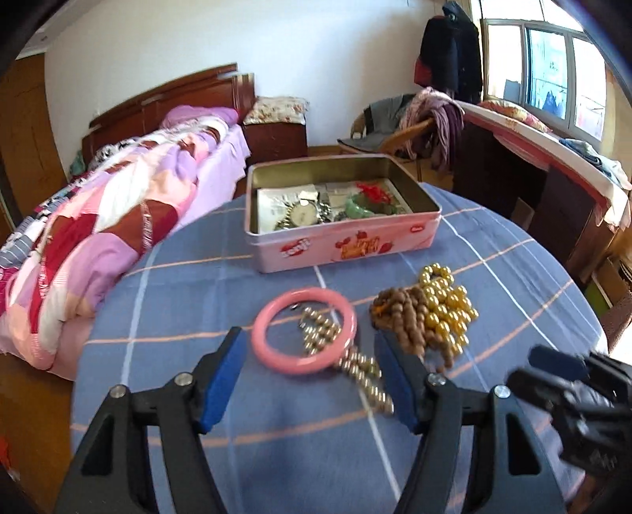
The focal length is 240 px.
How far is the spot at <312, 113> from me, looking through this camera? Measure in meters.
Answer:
1.97 meters
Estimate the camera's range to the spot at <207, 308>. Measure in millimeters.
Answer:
200 millimeters
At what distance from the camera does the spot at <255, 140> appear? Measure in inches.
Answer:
70 inches
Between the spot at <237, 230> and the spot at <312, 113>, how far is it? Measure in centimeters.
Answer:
223 centimeters
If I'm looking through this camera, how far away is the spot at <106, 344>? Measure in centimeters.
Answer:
16 centimeters
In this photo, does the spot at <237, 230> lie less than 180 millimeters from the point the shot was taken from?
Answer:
no
